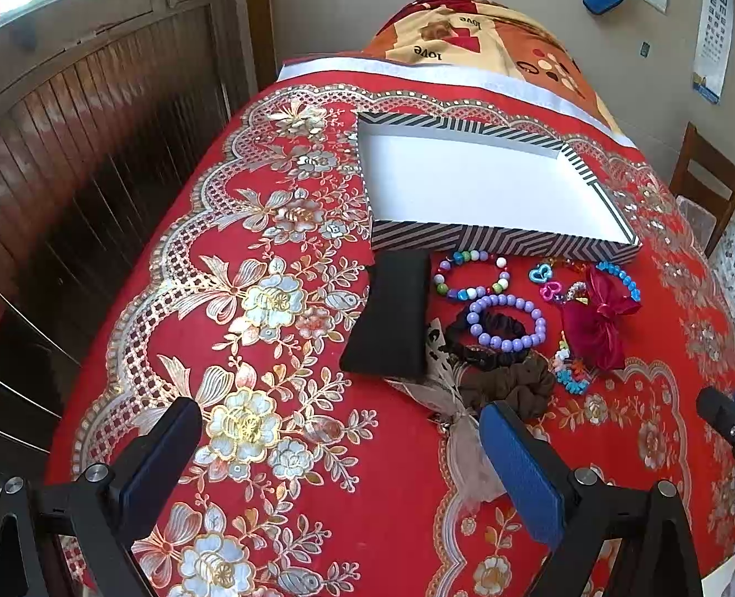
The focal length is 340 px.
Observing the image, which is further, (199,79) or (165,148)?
(199,79)

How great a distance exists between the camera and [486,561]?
6.37 inches

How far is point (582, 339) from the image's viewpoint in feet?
0.773

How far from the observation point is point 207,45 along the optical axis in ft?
1.601

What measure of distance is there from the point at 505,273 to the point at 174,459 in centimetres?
28.6

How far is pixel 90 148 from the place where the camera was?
0.291 meters

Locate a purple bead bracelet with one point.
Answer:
(506, 321)

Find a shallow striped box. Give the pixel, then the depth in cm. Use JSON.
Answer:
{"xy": [498, 239], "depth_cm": 29.3}

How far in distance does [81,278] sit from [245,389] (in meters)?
0.300

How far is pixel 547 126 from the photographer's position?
47.3 cm

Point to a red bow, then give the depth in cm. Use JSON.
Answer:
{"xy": [595, 317], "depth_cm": 24.8}

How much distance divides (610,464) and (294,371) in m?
0.265

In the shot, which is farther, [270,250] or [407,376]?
[270,250]

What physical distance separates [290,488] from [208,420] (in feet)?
0.243

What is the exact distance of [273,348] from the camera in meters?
0.242

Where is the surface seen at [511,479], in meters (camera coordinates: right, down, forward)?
(0.044, 0.053, 0.085)

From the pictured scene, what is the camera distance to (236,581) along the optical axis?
0.472ft

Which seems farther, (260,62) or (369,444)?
(260,62)

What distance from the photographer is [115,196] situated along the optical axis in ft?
1.184

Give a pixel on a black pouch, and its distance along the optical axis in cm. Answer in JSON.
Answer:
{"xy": [390, 317], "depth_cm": 22.6}

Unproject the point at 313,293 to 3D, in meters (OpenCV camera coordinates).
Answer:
(-0.043, -0.004, 0.273)

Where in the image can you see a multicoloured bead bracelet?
[470, 277]
